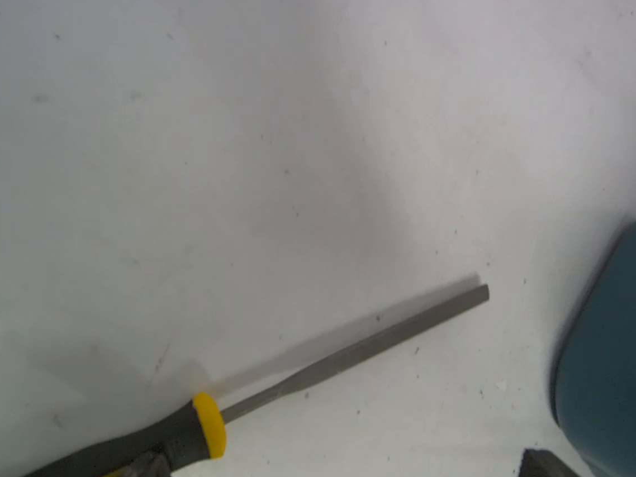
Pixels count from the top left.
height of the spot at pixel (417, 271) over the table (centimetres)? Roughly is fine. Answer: approximately 0 cm
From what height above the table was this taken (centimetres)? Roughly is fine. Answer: approximately 11 cm
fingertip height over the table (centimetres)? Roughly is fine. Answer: approximately 3 cm
